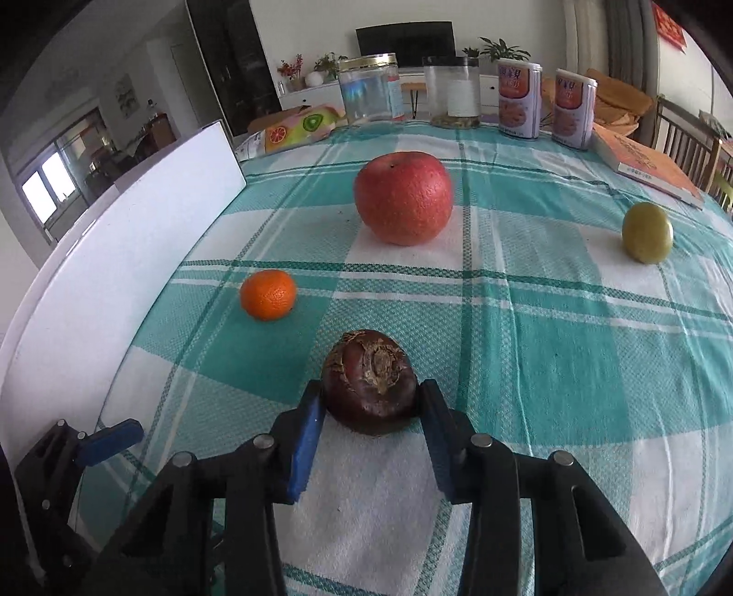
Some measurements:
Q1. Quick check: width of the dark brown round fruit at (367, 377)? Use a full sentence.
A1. The real width of the dark brown round fruit at (367, 377) is roughly 0.039 m.

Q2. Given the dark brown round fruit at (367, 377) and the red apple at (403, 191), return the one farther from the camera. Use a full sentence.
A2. Checking the dark brown round fruit at (367, 377) against the red apple at (403, 191), the farther from the camera turns out to be the red apple.

